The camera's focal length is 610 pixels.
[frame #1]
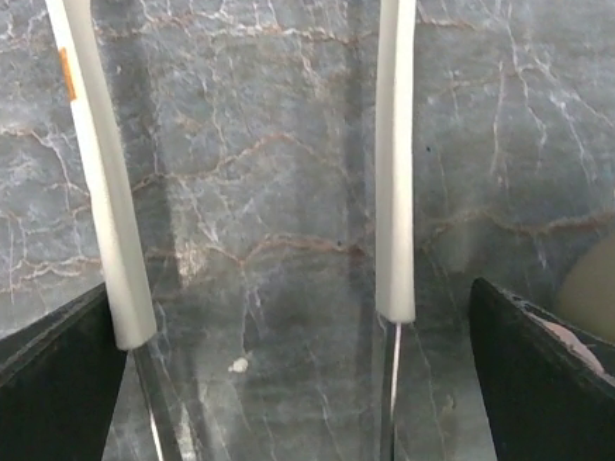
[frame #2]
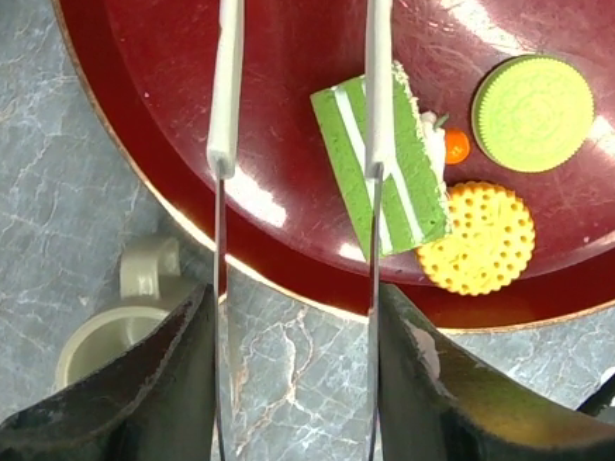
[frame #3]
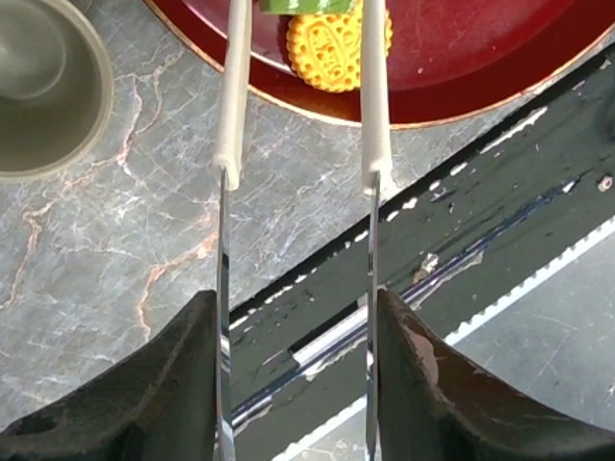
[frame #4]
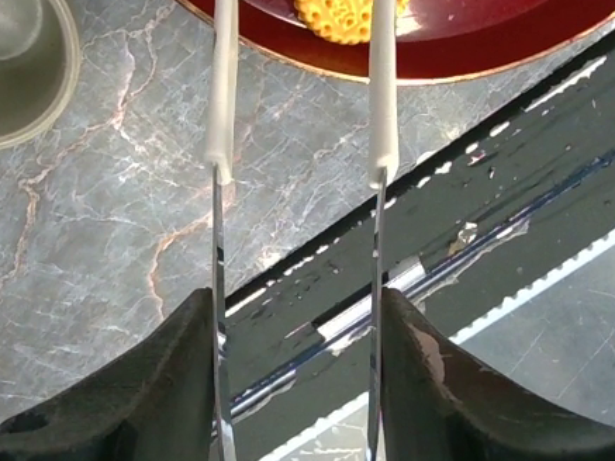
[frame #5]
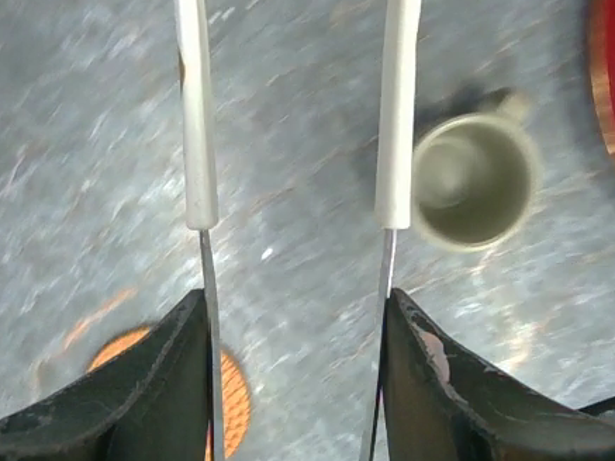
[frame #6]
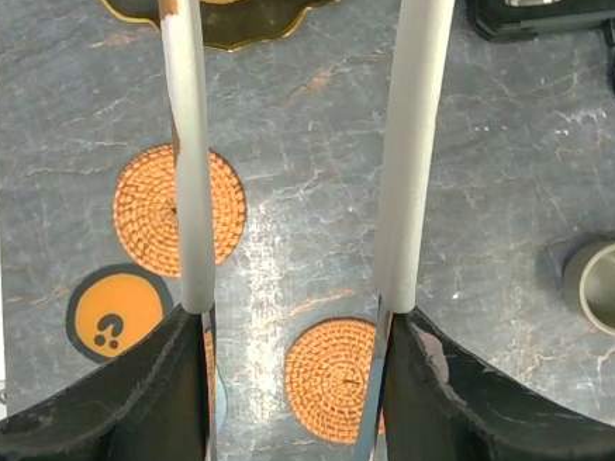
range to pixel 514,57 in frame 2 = 233 mm
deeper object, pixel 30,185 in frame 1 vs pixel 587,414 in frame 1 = Pixel 30,185 in frame 1
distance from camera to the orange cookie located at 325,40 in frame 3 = 262 mm
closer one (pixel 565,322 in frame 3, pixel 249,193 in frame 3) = Pixel 249,193 in frame 3
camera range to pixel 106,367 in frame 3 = 325 mm
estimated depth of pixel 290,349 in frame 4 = 352 mm
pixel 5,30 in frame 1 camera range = 157 mm
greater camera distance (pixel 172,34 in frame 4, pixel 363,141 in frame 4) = Pixel 363,141 in frame 4
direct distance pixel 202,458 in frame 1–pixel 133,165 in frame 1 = 76 mm
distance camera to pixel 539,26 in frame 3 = 310 mm
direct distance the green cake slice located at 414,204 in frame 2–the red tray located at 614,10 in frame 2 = 109 mm
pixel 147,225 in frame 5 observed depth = 341 mm
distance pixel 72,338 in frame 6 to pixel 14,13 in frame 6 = 268 mm
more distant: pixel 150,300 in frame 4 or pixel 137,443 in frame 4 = Pixel 150,300 in frame 4
